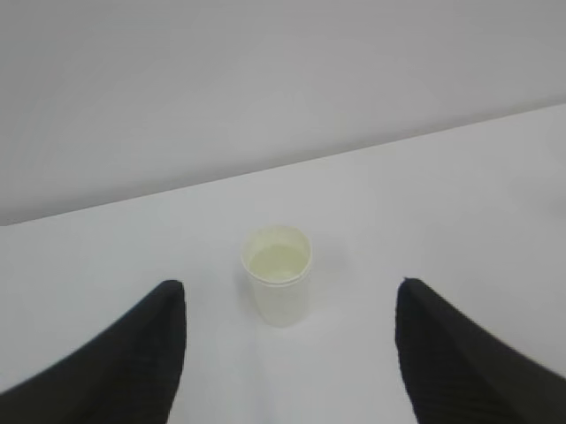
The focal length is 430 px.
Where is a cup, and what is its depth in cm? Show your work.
Position in the image: (278, 251)
Edges: (276, 225), (276, 326)
Span in the image = 326 - 225 = 101 px
Real span: about 10.1 cm
Distance = focal length * real span / span in the image = 430 * 10.1 / 101 = 43.0 cm
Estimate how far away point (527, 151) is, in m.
0.625
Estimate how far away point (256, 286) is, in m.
0.401
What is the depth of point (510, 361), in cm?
7.8
